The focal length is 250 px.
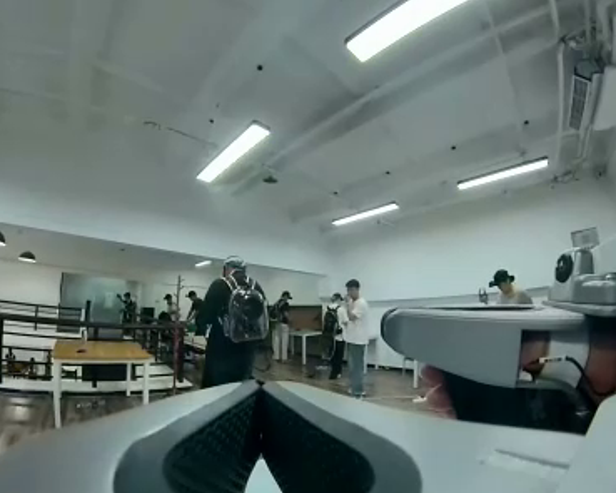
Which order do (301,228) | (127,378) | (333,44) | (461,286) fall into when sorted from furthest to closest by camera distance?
(301,228)
(461,286)
(127,378)
(333,44)

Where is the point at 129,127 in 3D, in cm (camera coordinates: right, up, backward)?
(-225.9, 160.9, -260.9)

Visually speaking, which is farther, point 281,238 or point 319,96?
point 281,238

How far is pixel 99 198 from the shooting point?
8.740ft

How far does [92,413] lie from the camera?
1.644 m

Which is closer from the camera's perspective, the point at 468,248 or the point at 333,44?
the point at 333,44

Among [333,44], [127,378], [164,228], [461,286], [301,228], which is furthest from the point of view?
[301,228]

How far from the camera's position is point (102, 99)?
208.8 cm

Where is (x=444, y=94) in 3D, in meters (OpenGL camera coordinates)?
(1.529, 1.630, -2.443)

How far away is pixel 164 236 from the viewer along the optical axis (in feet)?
10.875

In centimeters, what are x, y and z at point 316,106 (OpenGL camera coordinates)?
(13.5, 159.6, -271.0)

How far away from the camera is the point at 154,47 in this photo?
173.5 centimetres

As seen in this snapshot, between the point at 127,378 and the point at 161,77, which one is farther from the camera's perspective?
the point at 127,378

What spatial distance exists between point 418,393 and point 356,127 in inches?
142.57

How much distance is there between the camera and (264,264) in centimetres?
464.3

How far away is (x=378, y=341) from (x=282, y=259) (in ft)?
8.422

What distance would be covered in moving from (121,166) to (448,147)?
15.048 ft

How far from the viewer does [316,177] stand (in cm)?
399.5

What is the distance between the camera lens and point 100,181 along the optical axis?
8.868 ft

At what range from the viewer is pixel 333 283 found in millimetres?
5720

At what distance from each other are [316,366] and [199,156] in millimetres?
4411

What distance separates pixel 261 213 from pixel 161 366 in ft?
11.045

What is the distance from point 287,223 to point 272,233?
0.480 meters
